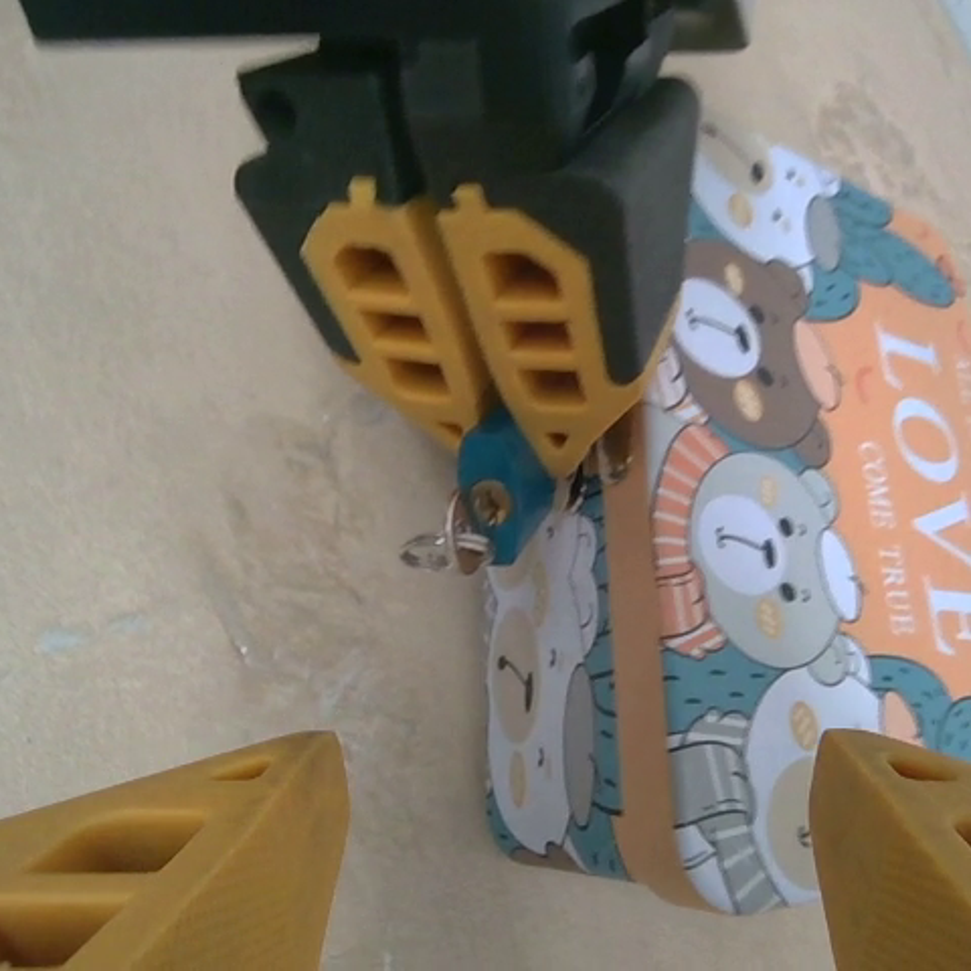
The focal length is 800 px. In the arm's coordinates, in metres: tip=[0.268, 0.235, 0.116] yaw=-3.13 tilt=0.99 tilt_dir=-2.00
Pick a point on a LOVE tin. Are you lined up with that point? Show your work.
LOVE tin: pixel (820, 547)
Spot straight below the gripper: (329, 783)
Offset right in the picture ~ 0.076 m
Offset up in the picture ~ 0.046 m
Picture right, in the arm's axes = (cos(yaw), sin(yaw)) = (cos(-3.13), sin(-3.13)) = (-1.000, -0.012)
Picture up, in the arm's axes = (-sin(yaw), cos(yaw)) = (0.012, -1.000)
Move = offset right * picture right + offset up * picture up = 0.076 * (-1.000, -0.012) + 0.046 * (0.012, -1.000) = (-0.075, -0.047) m
Goal = tip + move = (0.268, 0.235) + (-0.075, -0.047) = (0.193, 0.188) m
Length of the move = sqrt((-0.075)**2 + (-0.047)**2) = 0.089 m
Lined up (within 0.02 m)? 0.089 >= 0.02, so no
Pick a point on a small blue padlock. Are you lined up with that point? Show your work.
Small blue padlock: pixel (504, 472)
Spot straight below the gripper: (329, 783)
Offset right in the picture ~ 0.003 m
Offset up in the picture ~ 0.049 m
Picture right, in the arm's axes = (cos(yaw), sin(yaw)) = (cos(-3.13), sin(-3.13)) = (-1.000, -0.012)
Picture up, in the arm's axes = (-sin(yaw), cos(yaw)) = (0.012, -1.000)
Move = offset right * picture right + offset up * picture up = 0.003 * (-1.000, -0.012) + 0.049 * (0.012, -1.000) = (-0.002, -0.049) m
Goal = tip + move = (0.268, 0.235) + (-0.002, -0.049) = (0.266, 0.186) m
Length of the move = sqrt((-0.002)**2 + (-0.049)**2) = 0.049 m
Lined up (within 0.02 m)? 0.049 >= 0.02, so no
